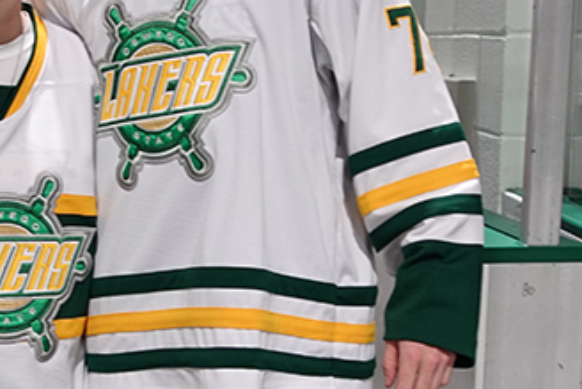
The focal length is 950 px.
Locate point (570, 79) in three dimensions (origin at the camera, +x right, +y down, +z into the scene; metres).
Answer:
(0.41, -0.18, 1.50)

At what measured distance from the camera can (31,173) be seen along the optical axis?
1.16 m

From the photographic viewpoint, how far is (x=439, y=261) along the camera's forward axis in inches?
46.5

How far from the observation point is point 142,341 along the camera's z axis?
3.87ft

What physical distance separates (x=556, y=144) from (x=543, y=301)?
0.74 ft

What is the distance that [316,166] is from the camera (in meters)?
1.19

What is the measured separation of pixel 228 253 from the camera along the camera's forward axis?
1164mm

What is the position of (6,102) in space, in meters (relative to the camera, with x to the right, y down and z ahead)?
(-0.36, -0.12, 1.17)

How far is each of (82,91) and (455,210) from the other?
0.49m

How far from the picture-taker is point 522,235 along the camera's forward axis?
4.84 feet

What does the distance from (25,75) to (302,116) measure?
0.36 m

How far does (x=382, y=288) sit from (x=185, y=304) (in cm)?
73

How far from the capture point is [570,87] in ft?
4.98

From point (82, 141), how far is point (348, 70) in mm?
349

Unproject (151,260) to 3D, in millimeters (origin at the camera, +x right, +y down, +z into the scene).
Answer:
(-172, 81, 1169)

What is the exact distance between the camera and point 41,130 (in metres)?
1.18

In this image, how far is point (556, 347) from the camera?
1.48 m

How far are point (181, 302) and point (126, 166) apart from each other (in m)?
0.18
